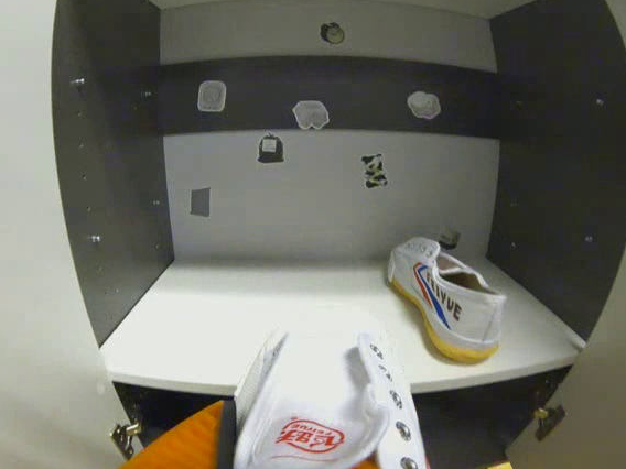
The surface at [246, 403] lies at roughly 5.2 inches from the camera.
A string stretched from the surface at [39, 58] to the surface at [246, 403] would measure 10.3 inches.
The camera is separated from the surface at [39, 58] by 5.9 inches.
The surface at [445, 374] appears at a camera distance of 10.5 inches.
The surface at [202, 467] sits 3.1 inches from the camera.
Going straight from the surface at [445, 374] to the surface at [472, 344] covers 1.5 inches.
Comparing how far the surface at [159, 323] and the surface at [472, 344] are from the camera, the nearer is the surface at [472, 344].
